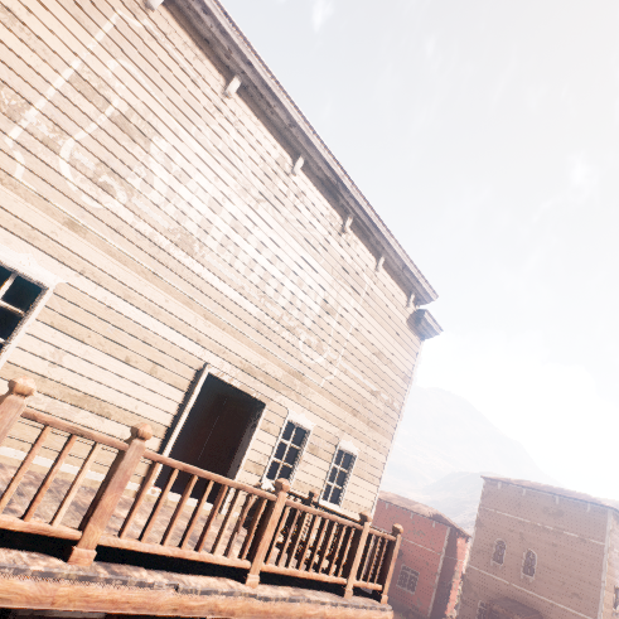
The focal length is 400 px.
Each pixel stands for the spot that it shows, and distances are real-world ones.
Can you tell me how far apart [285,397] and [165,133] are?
5588 millimetres

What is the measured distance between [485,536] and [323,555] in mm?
28524

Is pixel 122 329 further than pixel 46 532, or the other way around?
pixel 122 329

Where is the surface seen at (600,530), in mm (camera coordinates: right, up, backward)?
(17285, -13097, -23091)

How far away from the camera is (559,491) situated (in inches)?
1038

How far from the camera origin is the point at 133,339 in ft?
21.4

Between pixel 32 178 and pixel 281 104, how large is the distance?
4953 millimetres

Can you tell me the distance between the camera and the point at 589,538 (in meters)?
23.2

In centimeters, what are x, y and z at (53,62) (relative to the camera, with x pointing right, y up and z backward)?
(-358, 345, -586)

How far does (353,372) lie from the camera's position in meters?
10.5

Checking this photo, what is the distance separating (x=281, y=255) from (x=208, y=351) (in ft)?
8.76

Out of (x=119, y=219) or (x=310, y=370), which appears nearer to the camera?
(x=119, y=219)

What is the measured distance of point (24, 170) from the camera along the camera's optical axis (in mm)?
5580

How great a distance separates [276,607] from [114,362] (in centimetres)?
414

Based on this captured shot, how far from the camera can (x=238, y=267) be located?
801 centimetres

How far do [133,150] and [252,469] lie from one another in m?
6.23

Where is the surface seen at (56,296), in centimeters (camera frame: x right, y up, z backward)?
(-359, 17, -579)

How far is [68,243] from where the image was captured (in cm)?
591

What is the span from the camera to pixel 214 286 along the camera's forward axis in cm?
760

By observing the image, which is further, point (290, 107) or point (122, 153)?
point (290, 107)

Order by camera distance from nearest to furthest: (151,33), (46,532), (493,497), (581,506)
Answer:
1. (46,532)
2. (151,33)
3. (581,506)
4. (493,497)

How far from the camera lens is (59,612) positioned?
558 centimetres

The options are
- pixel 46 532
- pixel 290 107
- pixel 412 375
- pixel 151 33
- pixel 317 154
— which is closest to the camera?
pixel 46 532
